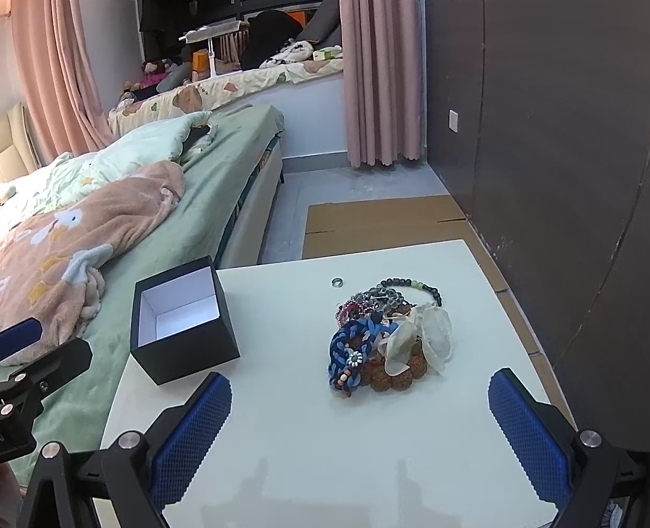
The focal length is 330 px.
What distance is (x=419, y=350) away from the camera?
0.899ft

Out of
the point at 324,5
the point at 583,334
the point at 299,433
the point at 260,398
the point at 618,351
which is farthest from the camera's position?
the point at 324,5

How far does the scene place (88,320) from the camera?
0.401 meters

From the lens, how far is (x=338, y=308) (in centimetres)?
36.2

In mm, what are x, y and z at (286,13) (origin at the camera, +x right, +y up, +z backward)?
(-319, 1740, -1757)

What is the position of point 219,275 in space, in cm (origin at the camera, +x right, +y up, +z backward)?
(-14.9, -1.5, -44.4)

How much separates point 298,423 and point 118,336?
0.949 ft

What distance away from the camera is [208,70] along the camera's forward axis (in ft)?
5.276

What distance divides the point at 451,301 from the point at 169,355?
307mm

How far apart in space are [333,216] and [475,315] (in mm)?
1152

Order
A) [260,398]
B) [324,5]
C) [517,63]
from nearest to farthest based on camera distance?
[260,398] < [517,63] < [324,5]

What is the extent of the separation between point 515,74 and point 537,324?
739 mm

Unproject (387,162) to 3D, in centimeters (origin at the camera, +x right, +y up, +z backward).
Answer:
(33.3, 56.0, -169.6)

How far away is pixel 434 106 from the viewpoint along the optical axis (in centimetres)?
149.8

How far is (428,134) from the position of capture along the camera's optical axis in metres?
1.700

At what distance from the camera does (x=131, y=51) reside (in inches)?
71.69

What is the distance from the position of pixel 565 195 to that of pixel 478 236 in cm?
57.8

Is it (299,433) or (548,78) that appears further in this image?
(548,78)

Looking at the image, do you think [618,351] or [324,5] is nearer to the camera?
[618,351]

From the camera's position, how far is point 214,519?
0.191m

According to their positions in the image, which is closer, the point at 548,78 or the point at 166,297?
the point at 166,297

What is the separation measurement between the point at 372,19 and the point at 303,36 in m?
0.641

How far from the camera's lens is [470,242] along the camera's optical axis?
3.765ft
